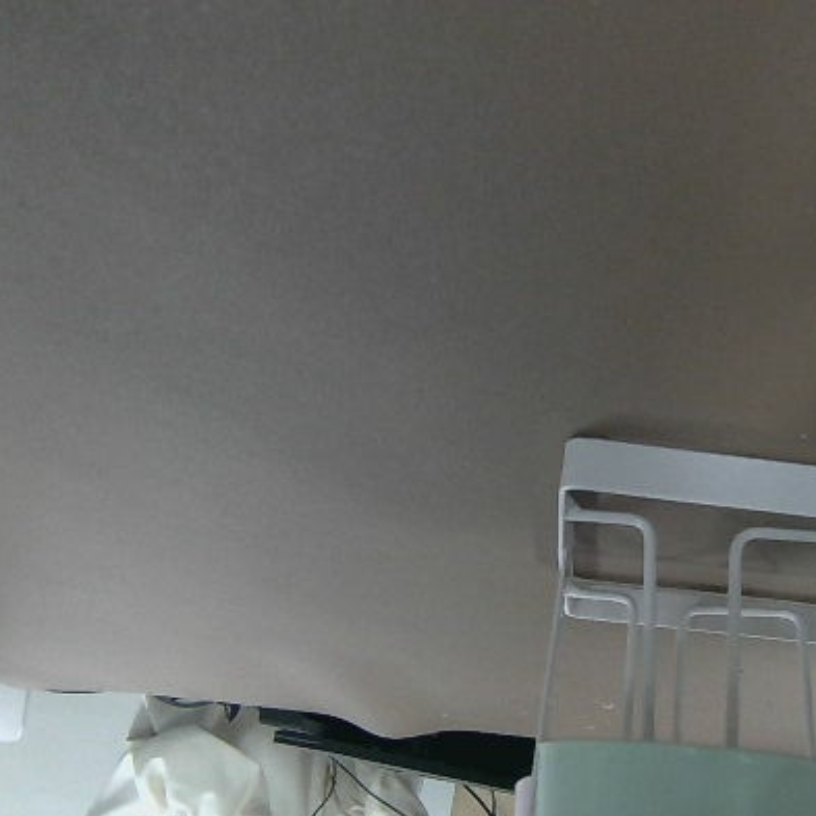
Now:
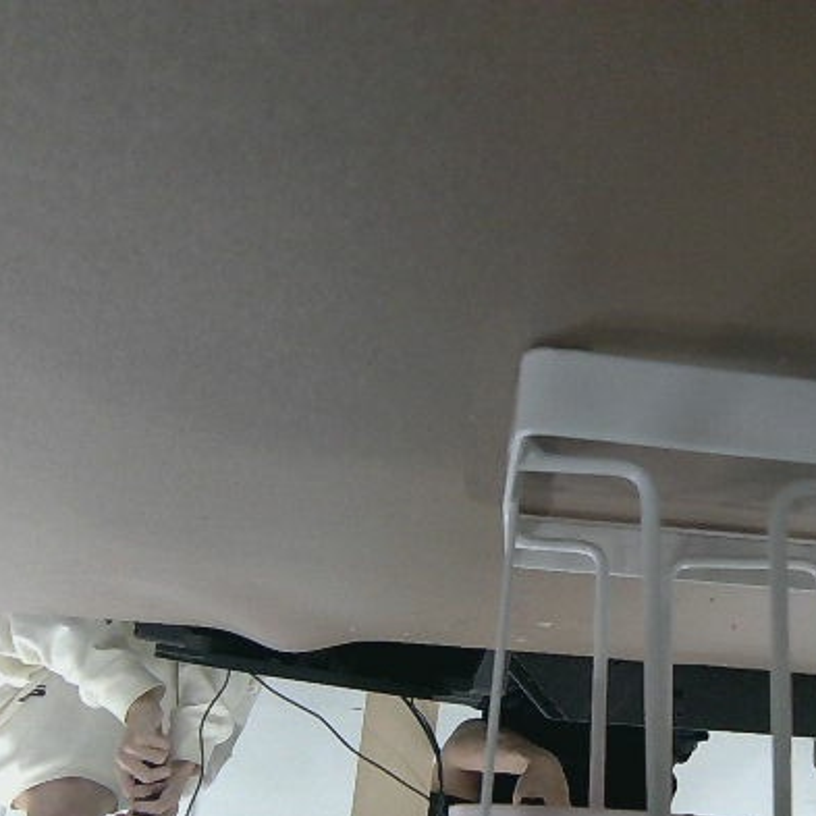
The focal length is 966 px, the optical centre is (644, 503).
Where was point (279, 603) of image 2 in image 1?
[386, 679]
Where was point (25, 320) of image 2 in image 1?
[270, 420]
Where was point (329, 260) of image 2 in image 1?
[455, 381]
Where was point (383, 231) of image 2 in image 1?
[486, 364]
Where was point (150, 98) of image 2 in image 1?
[375, 299]
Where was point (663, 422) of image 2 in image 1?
[654, 481]
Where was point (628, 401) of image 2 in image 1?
[632, 468]
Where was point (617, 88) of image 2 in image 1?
[603, 292]
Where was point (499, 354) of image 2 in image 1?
[554, 441]
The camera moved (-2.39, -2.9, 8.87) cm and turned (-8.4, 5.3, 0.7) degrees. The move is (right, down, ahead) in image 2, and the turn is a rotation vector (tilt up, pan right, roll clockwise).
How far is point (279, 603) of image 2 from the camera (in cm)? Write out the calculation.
Match in image 1: (386, 679)
Lens distortion: small
With the camera's turn undone = (386, 679) rotated by (8.4, -5.3, -0.7) degrees = (294, 542)
Shift in y = 542 - 603 = -61 px
Pixels from centre = 542 - 503 = 39 px
Depth = (focal length * move down - pixels from centre * move ahead) / shift = (966 * (-2.9) - 39 * 8.87) / (-61) = (-2801.4 - 345.93) / (-61) = -3147.33 / (-61) = 51.6 cm
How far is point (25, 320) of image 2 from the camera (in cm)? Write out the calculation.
Match in image 1: (270, 420)
Lens distortion: small
With the camera's turn undone = (270, 420) rotated by (8.4, -5.3, -0.7) degrees = (150, 273)
Shift in x = 150 - 25 = 125 px
Pixels from centre = 150 - 644 = -494 px
Depth = (focal length * move right - pixels from centre * move ahead) / shift = (966 * (-2.39) - (-494) * 8.87) / 125 = (-2308.74 - (-4381.78)) / 125 = 2073.04 / 125 = 16.6 cm
